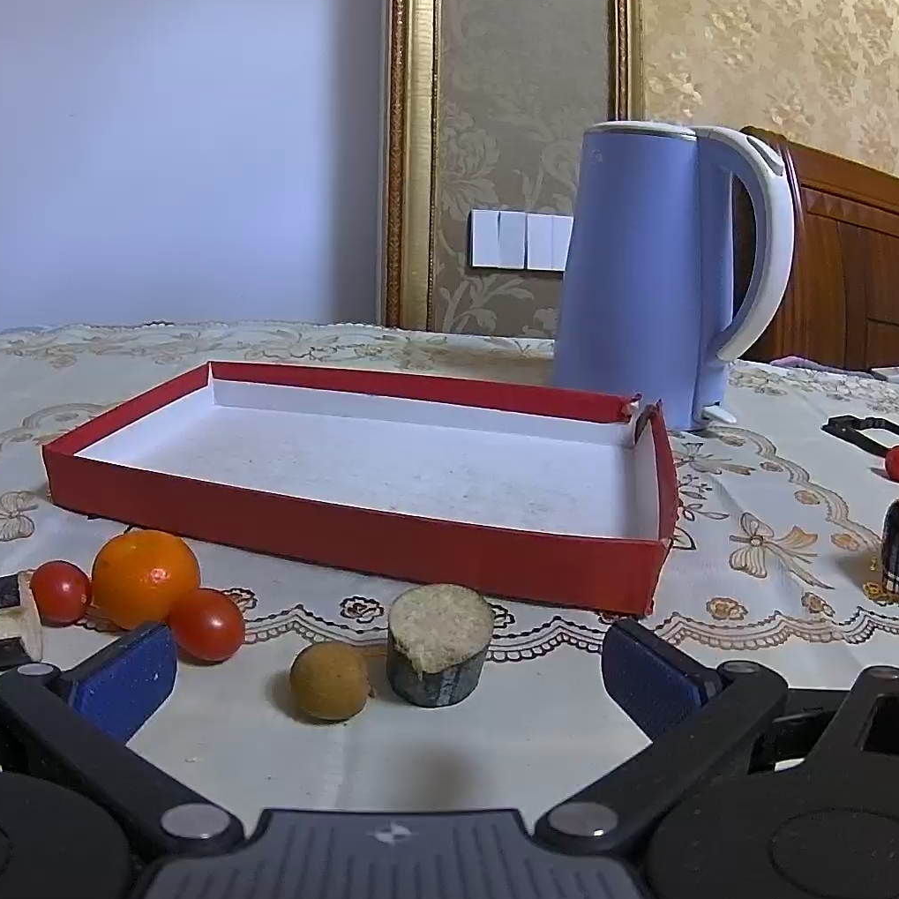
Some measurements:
Question: i need the depth for the brown fruit at (x=332, y=687)
Options: 19.8 cm | 9.9 cm
Answer: 19.8 cm

Question: What's the actual width across the brown fruit at (x=332, y=687)?
Options: 0.7 cm | 2.5 cm | 1.3 cm | 0.3 cm
Answer: 2.5 cm

Question: Between the small red ball at (x=56, y=583) and the box, which is further from where the shot was taken?
Options: the small red ball | the box
Answer: the box

Question: So how far away from us is the blue kettle in this picture?
Options: 75.0 cm | 44.7 cm | 26.6 cm | 15.9 cm
Answer: 44.7 cm

